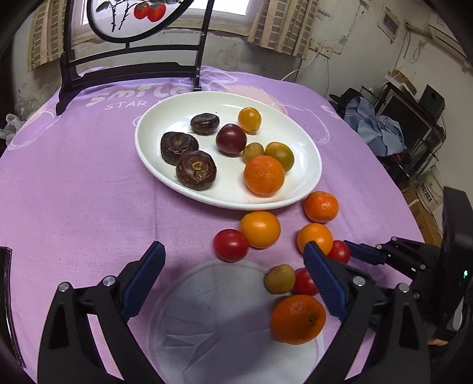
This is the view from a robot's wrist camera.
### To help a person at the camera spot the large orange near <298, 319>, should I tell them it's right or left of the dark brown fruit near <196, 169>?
right

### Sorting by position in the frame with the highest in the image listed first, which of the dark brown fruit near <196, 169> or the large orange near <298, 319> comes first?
the dark brown fruit

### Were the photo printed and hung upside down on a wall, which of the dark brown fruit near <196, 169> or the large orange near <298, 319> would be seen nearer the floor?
the dark brown fruit

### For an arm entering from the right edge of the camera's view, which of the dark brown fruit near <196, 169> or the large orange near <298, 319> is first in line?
the large orange

